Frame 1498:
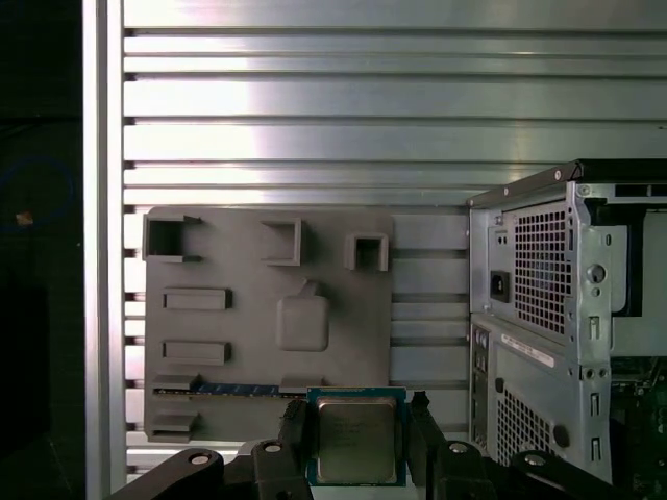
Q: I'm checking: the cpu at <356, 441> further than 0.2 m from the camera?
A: no
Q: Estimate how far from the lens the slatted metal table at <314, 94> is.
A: 0.371 m
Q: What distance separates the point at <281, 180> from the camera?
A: 0.373 m
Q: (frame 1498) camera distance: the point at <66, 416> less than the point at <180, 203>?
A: no
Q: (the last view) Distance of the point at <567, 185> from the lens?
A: 0.210 m
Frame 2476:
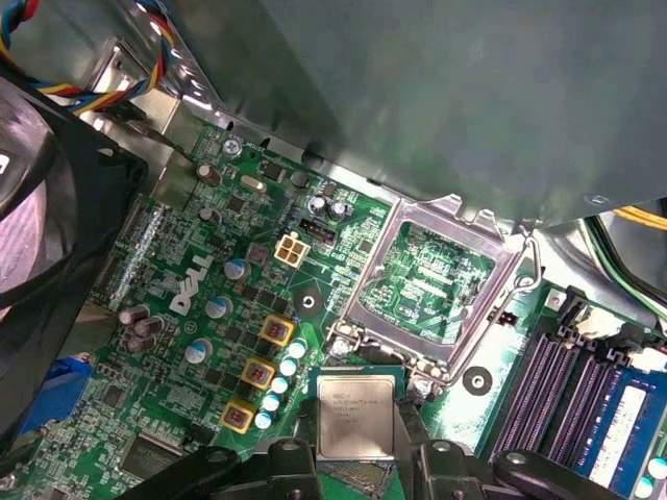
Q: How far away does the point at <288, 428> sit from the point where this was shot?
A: 0.163 m
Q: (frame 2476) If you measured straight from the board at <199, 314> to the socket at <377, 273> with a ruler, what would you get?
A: 0.074 m
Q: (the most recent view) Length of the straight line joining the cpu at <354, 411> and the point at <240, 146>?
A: 0.115 m
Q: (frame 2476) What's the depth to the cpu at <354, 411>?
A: 0.151 m
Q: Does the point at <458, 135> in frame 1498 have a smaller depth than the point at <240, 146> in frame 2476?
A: no
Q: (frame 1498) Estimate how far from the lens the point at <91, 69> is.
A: 0.369 m
